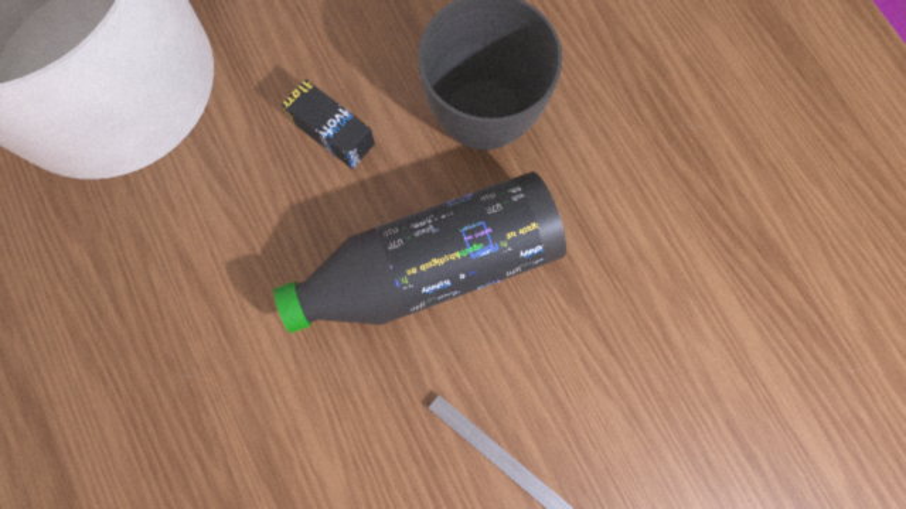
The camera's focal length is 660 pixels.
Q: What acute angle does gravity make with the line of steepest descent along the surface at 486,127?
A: about 1°
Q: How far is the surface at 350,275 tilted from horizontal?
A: about 25°
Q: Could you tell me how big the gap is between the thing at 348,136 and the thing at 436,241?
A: about 5.6 cm
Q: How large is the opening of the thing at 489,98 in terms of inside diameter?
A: about 8.3 cm
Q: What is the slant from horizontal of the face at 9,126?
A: about 90°
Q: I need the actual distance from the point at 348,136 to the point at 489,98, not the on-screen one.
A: about 10.8 cm
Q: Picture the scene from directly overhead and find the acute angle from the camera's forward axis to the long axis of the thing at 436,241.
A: about 68°
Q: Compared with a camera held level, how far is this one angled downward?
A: about 76°
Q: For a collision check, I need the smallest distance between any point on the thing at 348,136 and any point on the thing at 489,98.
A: about 4.2 cm
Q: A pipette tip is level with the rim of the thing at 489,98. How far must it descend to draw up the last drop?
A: about 7.7 cm
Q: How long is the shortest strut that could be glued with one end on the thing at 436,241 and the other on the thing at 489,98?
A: about 2.4 cm
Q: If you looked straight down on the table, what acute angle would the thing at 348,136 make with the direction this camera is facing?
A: about 53°
